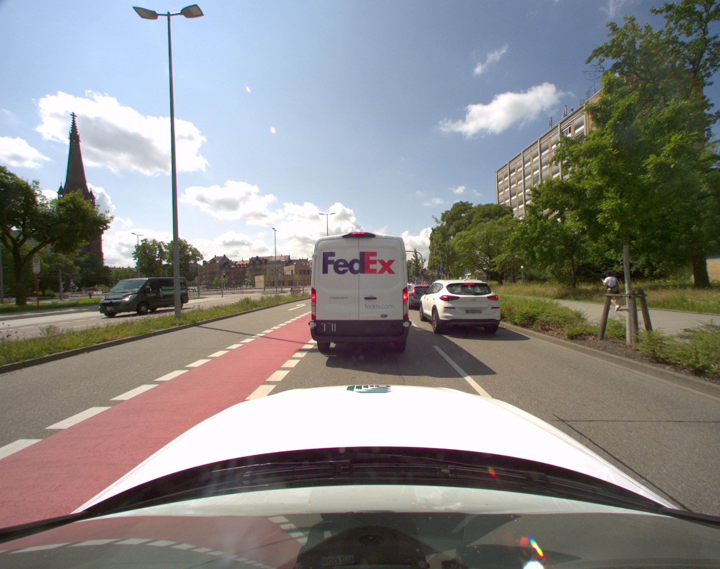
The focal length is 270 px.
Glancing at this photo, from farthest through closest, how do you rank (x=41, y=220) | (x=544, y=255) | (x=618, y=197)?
(x=41, y=220), (x=544, y=255), (x=618, y=197)

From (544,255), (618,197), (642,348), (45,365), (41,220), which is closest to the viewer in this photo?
(642,348)

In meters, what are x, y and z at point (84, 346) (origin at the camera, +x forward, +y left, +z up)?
(6.29, 6.56, -1.46)

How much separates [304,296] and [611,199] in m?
24.5

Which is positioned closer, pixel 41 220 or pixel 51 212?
pixel 41 220

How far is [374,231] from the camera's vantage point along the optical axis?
5329 mm

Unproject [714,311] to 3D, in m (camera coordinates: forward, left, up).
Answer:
(8.84, -11.46, -0.93)

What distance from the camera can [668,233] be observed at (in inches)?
503

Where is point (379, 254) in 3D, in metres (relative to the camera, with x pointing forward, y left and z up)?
(5.36, -0.28, 0.57)

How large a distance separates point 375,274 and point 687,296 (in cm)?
1347

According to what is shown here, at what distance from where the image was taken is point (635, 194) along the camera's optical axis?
17.5ft

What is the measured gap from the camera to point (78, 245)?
24.8m

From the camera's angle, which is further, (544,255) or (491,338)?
(544,255)

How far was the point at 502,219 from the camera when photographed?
98.1 feet

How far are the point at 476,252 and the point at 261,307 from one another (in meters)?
24.6

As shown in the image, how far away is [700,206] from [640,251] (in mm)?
3276

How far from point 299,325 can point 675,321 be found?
11.9 m

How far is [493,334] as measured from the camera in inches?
311

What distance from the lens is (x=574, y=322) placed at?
24.7 feet

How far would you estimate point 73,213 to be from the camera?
903 inches

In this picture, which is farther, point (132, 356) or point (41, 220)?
point (41, 220)

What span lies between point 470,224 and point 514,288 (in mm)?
38575

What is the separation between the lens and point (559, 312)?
801 centimetres
